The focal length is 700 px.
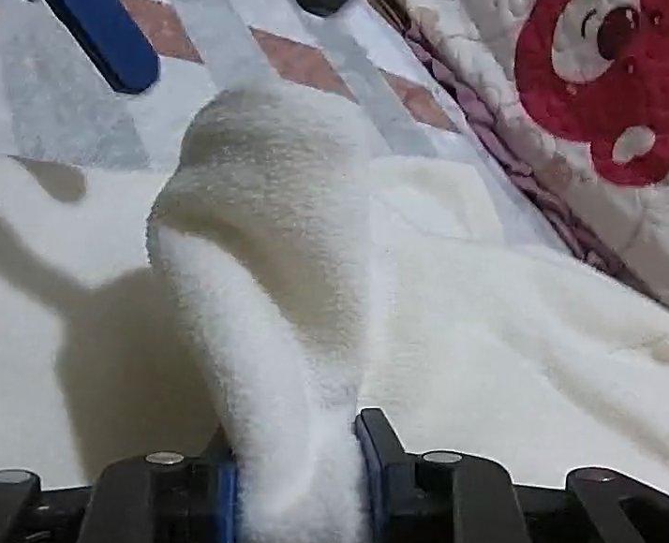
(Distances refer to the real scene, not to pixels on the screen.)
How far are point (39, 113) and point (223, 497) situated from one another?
24.5 centimetres

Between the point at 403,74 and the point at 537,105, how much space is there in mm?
127

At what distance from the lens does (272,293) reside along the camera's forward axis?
136 millimetres

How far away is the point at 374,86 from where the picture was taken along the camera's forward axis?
1.770 feet

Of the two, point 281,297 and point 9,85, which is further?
point 9,85

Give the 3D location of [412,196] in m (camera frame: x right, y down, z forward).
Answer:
(0.039, -0.038, 0.351)

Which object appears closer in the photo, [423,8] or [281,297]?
[281,297]

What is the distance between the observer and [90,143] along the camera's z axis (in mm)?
297

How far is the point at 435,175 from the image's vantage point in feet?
1.21

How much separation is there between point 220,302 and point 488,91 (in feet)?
1.85

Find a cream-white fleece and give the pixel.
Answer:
(498, 334)

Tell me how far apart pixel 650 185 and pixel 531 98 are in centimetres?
14.7

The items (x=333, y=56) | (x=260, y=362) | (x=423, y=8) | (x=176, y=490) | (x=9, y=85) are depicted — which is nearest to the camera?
(x=176, y=490)

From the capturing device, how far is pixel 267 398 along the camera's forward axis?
12.1cm

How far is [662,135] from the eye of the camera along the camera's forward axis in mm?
520

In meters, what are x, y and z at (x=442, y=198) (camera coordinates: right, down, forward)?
(0.057, -0.038, 0.363)

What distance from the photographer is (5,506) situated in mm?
81

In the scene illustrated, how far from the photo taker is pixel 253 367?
0.12 m
